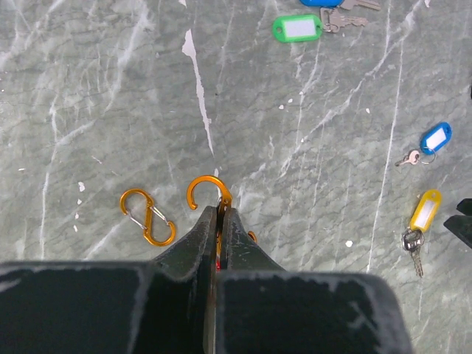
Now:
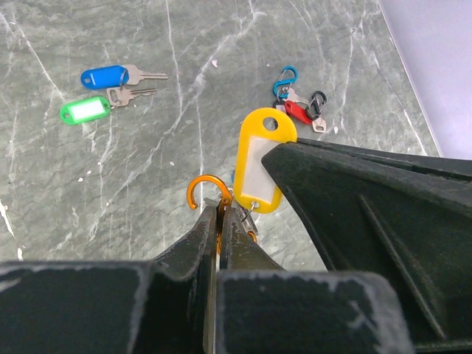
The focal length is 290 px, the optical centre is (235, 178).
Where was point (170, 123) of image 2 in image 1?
[373, 64]
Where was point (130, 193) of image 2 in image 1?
[325, 134]
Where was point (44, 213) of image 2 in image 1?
[243, 136]
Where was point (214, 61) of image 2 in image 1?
[427, 0]
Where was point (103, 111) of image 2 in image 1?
[314, 34]
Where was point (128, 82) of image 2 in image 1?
[342, 6]
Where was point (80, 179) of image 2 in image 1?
[281, 106]
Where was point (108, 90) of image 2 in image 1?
[322, 10]
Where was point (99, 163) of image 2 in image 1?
[301, 93]
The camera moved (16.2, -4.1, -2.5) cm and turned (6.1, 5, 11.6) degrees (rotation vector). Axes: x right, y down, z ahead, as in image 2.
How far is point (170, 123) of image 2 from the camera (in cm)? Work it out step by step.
Same point in image 1: (373, 64)
Lens distortion: small
With the camera's turn undone = (373, 64) rotated by (-6.1, -5, -11.6) degrees = (318, 80)
Parallax in x = 318 - 170 = 148 px
Pixels from centre = 318 - 235 = 83 px
Depth = (focal length * move right - pixels from centre * move ahead) / parallax = (290 * 16.2 - 83 * (-2.5)) / 148 = (4698 - (-207.5)) / 148 = 4905.5 / 148 = 33.1 cm
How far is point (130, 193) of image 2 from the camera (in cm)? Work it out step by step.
Same point in image 1: (325, 134)
Lens distortion: small
With the camera's turn undone = (325, 134) rotated by (-6.1, -5, -11.6) degrees = (290, 152)
Parallax in x = 290 - 130 = 160 px
Pixels from centre = 290 - 235 = 55 px
Depth = (focal length * move right - pixels from centre * move ahead) / parallax = (290 * 16.2 - 55 * (-2.5)) / 160 = (4698 - (-137.5)) / 160 = 4835.5 / 160 = 30.2 cm
